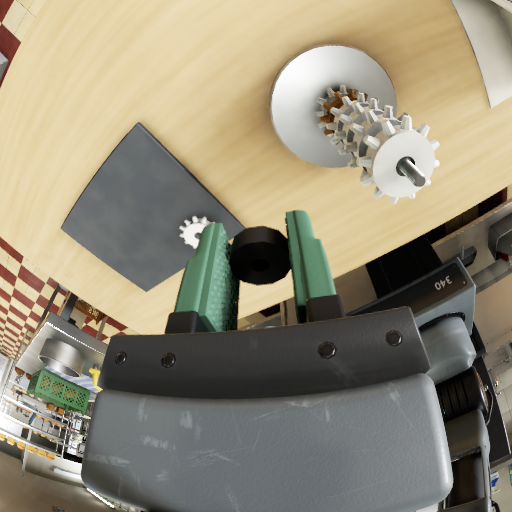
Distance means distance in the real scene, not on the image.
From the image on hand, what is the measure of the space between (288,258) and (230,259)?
27 mm

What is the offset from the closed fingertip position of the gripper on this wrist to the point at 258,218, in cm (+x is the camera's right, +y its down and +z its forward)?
(0.1, -4.6, 21.4)

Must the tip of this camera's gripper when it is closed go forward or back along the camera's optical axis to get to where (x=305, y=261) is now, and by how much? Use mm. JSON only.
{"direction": "back", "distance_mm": 41}

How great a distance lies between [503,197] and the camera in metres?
1.18

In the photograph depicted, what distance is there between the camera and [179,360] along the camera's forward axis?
65 millimetres

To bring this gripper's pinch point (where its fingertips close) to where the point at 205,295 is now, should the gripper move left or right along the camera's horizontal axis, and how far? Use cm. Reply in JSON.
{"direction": "left", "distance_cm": 2.0}

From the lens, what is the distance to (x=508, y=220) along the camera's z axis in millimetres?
1025

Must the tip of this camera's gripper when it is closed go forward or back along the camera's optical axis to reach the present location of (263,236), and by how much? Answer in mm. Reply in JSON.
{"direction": "back", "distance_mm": 19}

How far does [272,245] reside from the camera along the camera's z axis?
11.1cm

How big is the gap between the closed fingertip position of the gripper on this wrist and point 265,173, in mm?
192

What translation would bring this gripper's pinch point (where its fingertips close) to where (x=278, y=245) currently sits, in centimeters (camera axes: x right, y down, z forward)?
(0.7, 0.1, -2.0)

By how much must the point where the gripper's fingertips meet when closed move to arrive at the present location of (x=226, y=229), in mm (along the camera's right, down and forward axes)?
(-43, -31, 217)

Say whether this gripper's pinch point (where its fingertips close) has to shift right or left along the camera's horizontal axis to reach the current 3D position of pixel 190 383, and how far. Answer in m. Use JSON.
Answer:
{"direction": "left", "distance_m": 0.019}

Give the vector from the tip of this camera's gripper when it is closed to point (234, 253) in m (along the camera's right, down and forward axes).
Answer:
(-0.012, 0.004, -0.016)

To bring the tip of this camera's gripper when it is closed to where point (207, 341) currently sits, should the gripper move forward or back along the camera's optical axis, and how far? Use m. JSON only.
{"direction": "back", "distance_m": 0.063}

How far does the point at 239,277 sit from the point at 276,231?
29 millimetres

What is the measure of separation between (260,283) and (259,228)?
29 millimetres

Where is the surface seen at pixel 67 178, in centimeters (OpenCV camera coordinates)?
(-26.8, -11.0, 28.5)

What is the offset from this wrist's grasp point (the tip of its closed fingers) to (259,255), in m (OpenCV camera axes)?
(-0.001, 0.005, -0.015)

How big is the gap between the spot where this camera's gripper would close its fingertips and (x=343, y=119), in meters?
0.11
